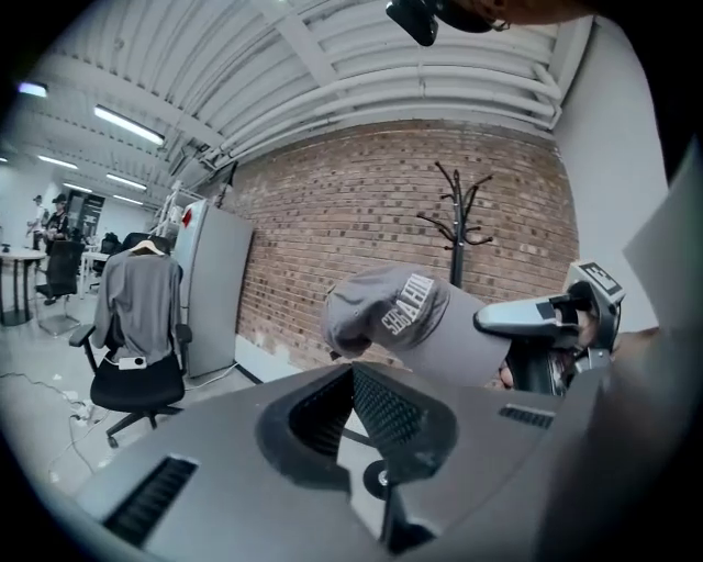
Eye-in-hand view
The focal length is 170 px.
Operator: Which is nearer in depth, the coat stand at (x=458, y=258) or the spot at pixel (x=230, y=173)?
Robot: Looks like the coat stand at (x=458, y=258).
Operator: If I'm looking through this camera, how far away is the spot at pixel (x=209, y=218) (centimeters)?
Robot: Its depth is about 104 centimeters.
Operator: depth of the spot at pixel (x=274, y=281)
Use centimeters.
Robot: The spot at pixel (x=274, y=281) sits about 138 centimeters away.
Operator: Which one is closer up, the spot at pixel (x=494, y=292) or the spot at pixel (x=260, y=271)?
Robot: It looks like the spot at pixel (x=494, y=292) is nearer.
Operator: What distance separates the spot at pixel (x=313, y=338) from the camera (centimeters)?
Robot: The depth is 119 centimeters.
